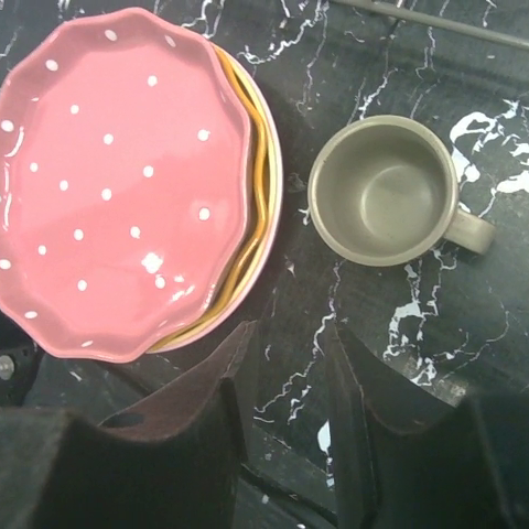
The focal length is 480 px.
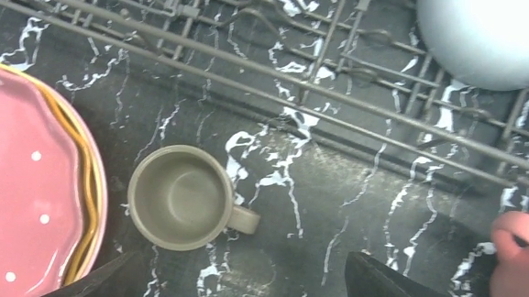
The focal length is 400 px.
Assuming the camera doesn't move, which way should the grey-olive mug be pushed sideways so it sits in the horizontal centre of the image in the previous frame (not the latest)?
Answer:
left
